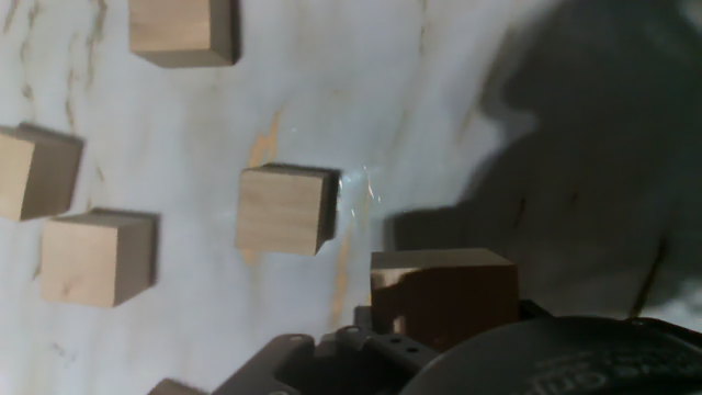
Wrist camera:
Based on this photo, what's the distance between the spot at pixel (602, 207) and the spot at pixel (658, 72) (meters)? approx. 0.096 meters
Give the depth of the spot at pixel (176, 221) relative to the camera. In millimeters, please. approx. 353 millimeters
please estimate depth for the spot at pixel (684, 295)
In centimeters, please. approx. 33.8 centimeters
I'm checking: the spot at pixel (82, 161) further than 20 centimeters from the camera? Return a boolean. true
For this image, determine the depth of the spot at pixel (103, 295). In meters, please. approx. 0.309 meters
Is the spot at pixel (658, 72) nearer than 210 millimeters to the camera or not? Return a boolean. false
